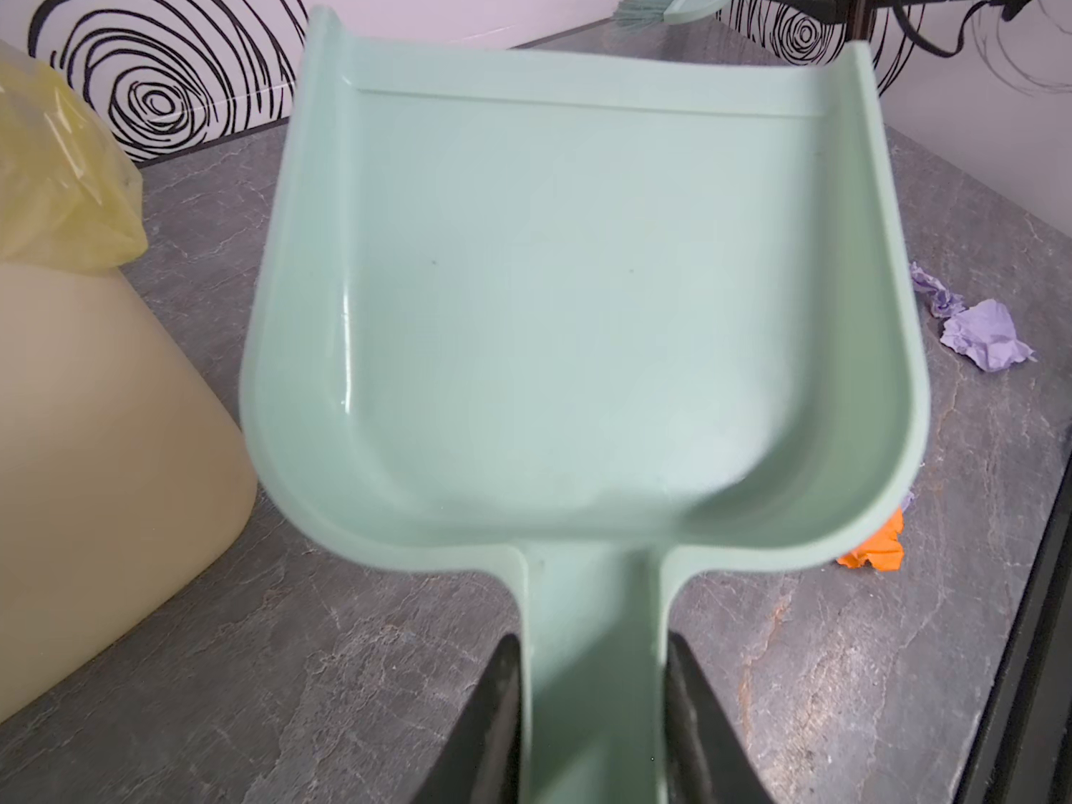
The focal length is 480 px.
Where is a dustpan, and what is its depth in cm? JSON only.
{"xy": [587, 384], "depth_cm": 12.3}
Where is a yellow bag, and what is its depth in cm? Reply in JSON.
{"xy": [23, 179], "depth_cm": 13.2}
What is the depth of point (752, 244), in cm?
12.9
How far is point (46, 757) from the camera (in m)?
0.219
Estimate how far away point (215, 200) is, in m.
0.403
